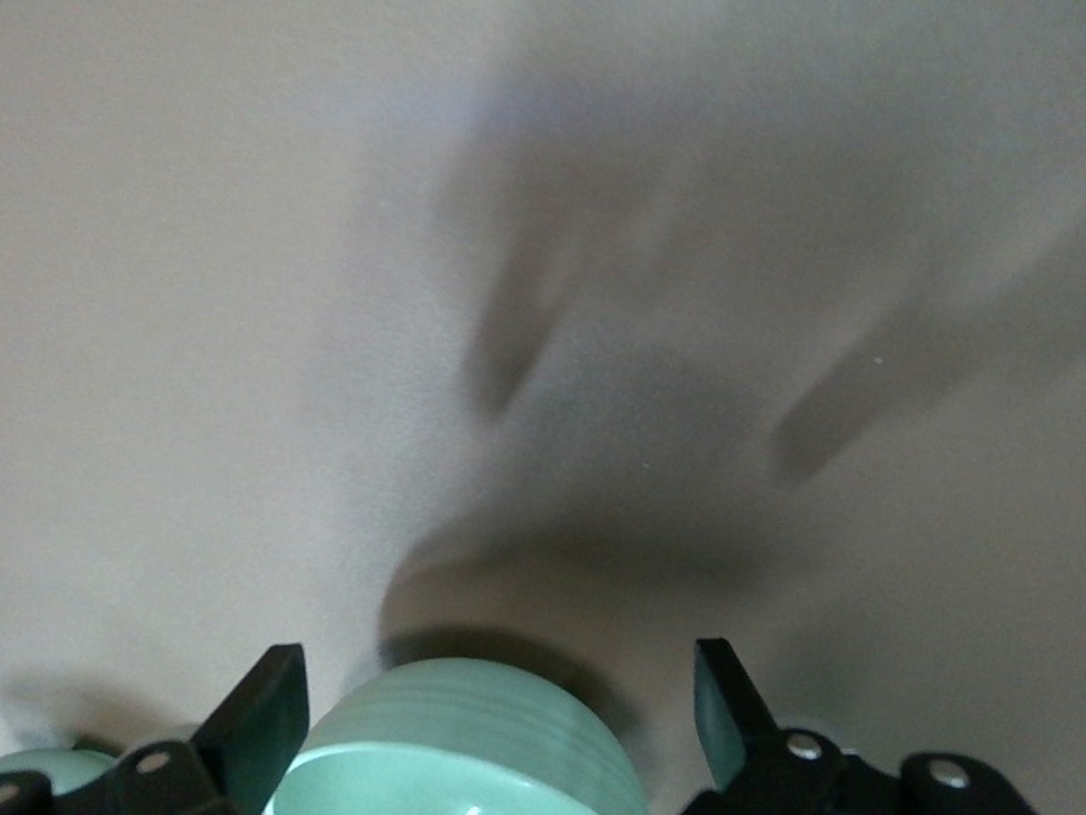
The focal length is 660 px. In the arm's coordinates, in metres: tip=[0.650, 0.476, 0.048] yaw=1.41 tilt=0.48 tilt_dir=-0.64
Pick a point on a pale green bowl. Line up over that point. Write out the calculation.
Pale green bowl: at (467, 747)
Going straight down, the gripper lands at: (544, 532)
Error right in the image ≈ -0.007 m
Error up in the image ≈ -0.025 m
Image right, in the arm's axes = (cos(yaw), sin(yaw)) = (cos(1.41), sin(1.41)) = (0.160, 0.987)
Image up, in the arm's axes = (-sin(yaw), cos(yaw)) = (-0.987, 0.160)
Move = error right × image right + error up × image up = -0.007 × (0.160, 0.987) + (-0.025) × (-0.987, 0.160) = (0.024, -0.011) m
Target = tip + move = (0.650, 0.476) + (0.024, -0.011) = (0.674, 0.465) m
Distance to move = √(0.024² + (-0.011)²) = 0.026 m
Lined up before moving (within 0.02 m)? 0.026 ≥ 0.02, so no
